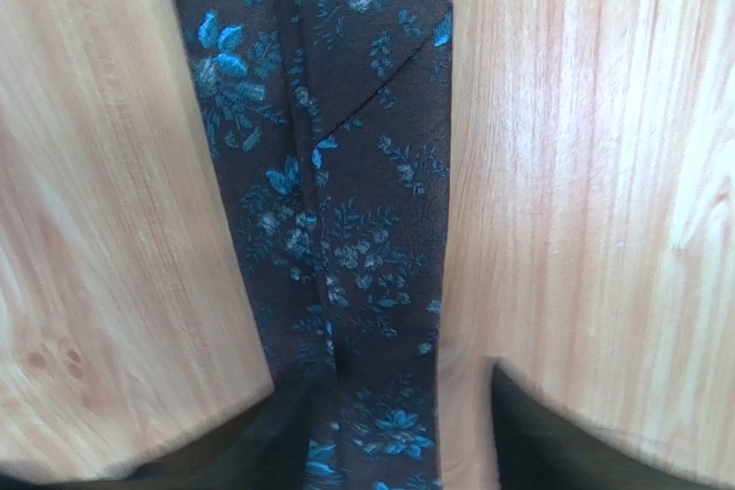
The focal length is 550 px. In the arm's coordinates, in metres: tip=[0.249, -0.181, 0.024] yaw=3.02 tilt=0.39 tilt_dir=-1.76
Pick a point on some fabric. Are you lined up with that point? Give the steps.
Fabric: at (320, 64)
Spot straight below the gripper: (402, 371)
Gap right in the picture ≈ -0.017 m
Gap up in the picture ≈ 0.076 m
Picture right, in the arm's axes = (cos(yaw), sin(yaw)) = (cos(3.02), sin(3.02)) = (-0.993, 0.121)
Picture up, in the arm's axes = (-sin(yaw), cos(yaw)) = (-0.121, -0.993)
Move = gap right · picture right + gap up · picture up = -0.017 · (-0.993, 0.121) + 0.076 · (-0.121, -0.993) = (0.008, -0.078) m
Goal = tip + move = (0.249, -0.181) + (0.008, -0.078) = (0.257, -0.259) m
Distance to move = √(0.008² + (-0.078)²) = 0.078 m
Lined up (within 0.02 m)? 0.078 ≥ 0.02, so no
